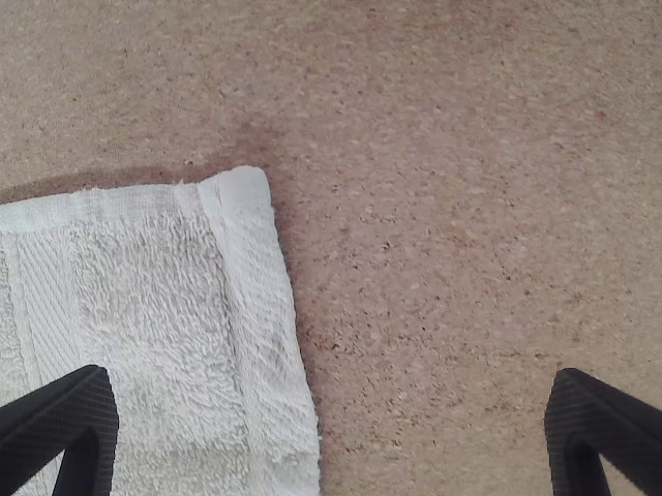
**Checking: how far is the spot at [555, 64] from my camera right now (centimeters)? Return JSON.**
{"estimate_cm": 12.5}

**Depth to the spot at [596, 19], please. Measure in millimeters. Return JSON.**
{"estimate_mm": 122}

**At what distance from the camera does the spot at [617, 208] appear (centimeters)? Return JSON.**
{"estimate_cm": 12.9}

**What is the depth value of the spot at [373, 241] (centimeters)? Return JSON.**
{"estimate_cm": 13.6}

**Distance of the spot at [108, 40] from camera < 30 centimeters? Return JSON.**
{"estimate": true}

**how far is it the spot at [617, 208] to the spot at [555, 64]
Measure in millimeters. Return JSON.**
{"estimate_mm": 40}

